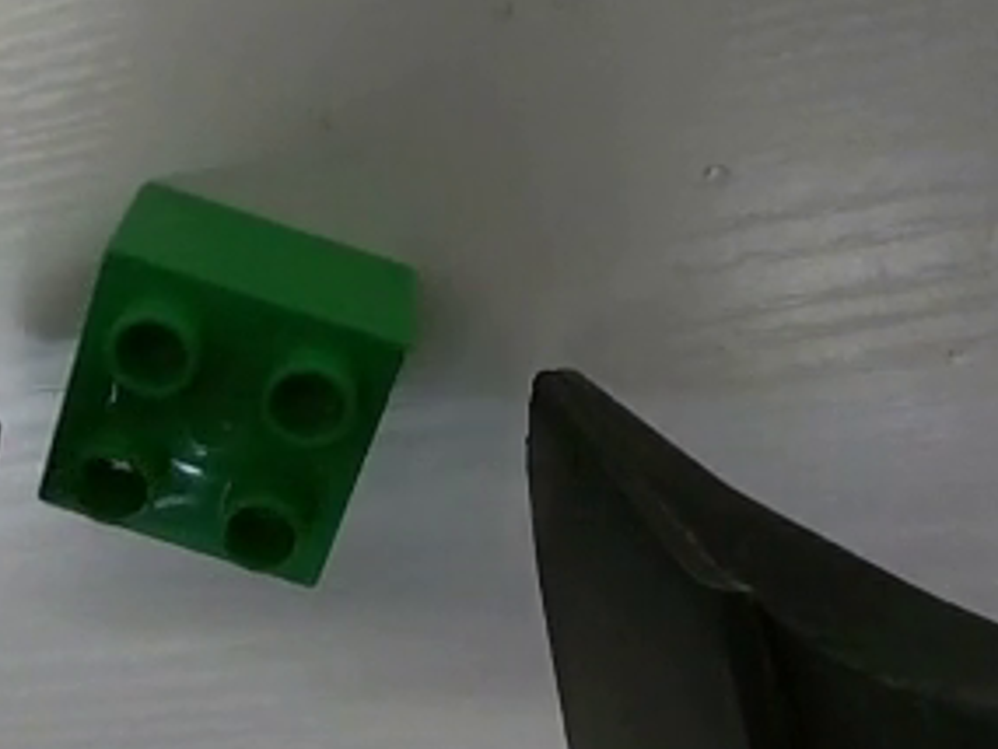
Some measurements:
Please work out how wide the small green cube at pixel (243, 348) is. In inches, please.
roughly 1.2 in

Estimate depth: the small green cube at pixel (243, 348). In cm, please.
13.5 cm or so.

